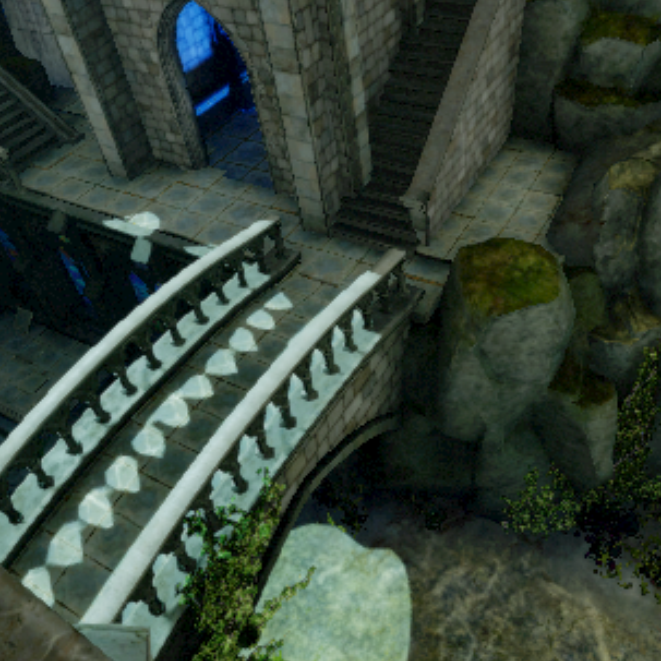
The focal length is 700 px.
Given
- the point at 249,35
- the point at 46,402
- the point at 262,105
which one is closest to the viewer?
the point at 46,402

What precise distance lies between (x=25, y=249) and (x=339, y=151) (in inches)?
468

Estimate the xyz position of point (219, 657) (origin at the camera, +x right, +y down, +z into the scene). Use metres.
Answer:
(-1.60, 4.75, 10.71)

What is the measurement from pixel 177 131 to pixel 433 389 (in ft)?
32.5

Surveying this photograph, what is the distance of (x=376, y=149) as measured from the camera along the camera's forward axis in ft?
54.3

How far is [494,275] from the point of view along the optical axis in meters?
13.8

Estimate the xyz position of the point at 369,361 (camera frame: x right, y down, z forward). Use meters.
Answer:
(0.79, 0.55, 13.58)

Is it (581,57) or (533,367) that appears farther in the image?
(581,57)

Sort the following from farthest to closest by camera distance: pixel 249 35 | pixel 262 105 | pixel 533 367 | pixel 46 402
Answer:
pixel 262 105 → pixel 249 35 → pixel 533 367 → pixel 46 402

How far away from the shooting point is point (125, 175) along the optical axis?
64.4 ft

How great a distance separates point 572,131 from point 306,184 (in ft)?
23.0

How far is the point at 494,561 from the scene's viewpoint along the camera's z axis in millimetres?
16921

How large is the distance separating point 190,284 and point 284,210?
4.96 metres

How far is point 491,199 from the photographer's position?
1662cm

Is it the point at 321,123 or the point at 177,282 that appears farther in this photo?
the point at 321,123

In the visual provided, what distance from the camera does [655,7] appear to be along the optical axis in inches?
628

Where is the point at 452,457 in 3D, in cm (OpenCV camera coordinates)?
(291, 292, 1654)

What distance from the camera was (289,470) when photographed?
1204cm

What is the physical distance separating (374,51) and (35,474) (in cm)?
1126

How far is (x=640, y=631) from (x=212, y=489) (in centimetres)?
1070

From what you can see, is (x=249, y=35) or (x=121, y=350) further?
(x=249, y=35)

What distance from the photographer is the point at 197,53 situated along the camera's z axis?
2022 cm

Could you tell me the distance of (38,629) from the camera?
2.48 meters
